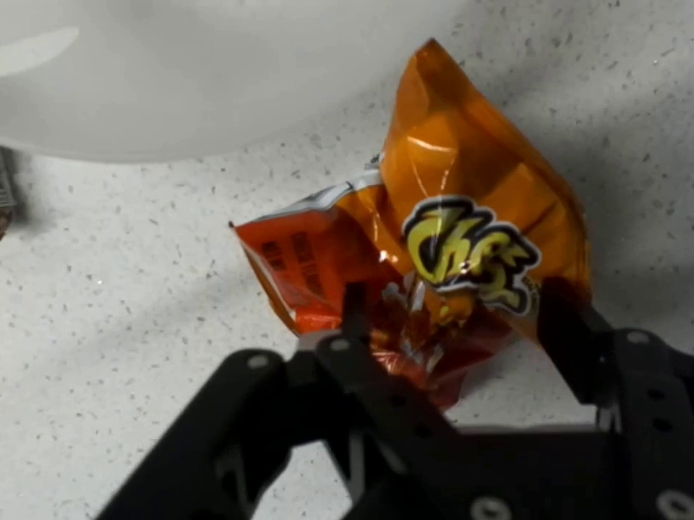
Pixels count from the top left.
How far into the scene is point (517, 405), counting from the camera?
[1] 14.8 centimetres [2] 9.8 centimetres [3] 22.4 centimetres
3
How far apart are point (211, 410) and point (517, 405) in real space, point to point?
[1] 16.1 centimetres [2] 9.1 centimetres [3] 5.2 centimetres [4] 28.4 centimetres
1
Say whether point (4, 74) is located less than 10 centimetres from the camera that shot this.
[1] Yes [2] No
2
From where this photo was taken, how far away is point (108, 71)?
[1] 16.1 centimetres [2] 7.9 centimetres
1
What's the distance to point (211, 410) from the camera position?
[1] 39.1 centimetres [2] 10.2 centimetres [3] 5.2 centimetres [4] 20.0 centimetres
2
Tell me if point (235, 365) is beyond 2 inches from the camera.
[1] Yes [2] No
1
